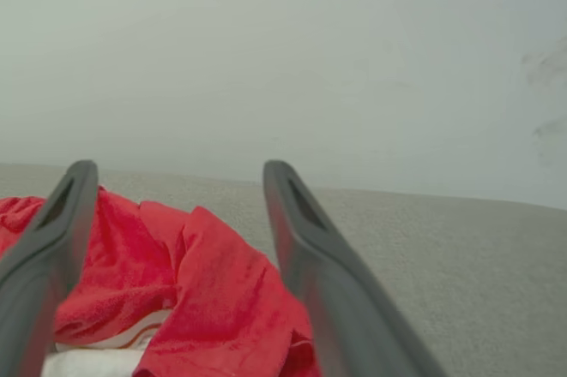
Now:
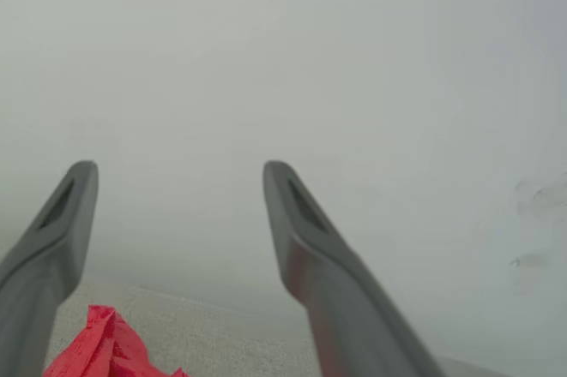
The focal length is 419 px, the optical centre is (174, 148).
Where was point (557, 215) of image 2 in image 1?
[563, 81]
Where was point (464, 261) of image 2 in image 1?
[491, 139]
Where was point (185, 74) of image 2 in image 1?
[231, 6]
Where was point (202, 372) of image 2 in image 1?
hidden
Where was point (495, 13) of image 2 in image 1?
out of view
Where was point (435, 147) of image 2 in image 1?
[446, 35]
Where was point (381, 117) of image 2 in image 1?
[396, 16]
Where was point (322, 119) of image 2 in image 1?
[348, 26]
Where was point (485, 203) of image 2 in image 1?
[498, 80]
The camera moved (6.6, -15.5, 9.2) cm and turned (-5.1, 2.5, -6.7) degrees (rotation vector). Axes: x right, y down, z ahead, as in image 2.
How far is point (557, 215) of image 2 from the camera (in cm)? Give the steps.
Same point in image 1: (563, 81)
Lens distortion: too large to triangulate
Estimated depth ≈ 45.9 cm
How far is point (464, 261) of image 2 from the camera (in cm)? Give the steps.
Same point in image 1: (491, 139)
Lens distortion: too large to triangulate
Estimated depth ≈ 50.6 cm
